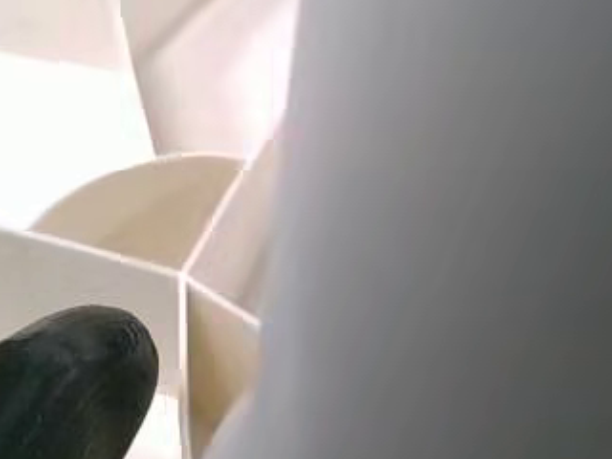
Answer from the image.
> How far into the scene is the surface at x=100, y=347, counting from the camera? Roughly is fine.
The z-distance from the camera to the surface at x=100, y=347 is 8 centimetres.
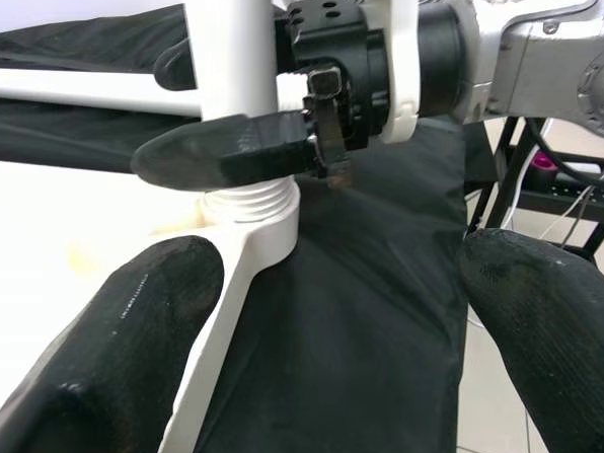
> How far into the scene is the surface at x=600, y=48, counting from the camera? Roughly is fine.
The z-distance from the camera to the surface at x=600, y=48 is 14 centimetres.
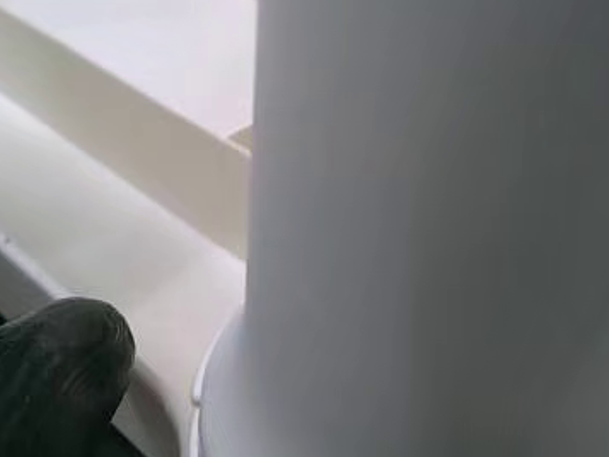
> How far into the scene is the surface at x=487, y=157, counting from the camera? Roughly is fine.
The z-distance from the camera to the surface at x=487, y=157 is 5 centimetres.
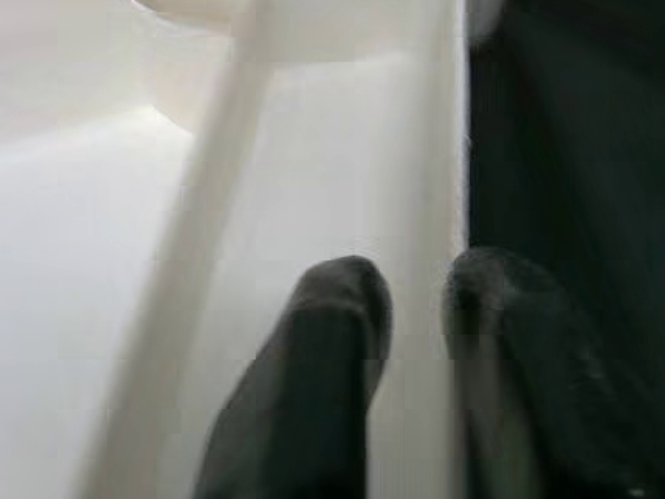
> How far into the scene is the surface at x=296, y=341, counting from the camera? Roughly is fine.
The z-distance from the camera to the surface at x=296, y=341 is 7 centimetres.
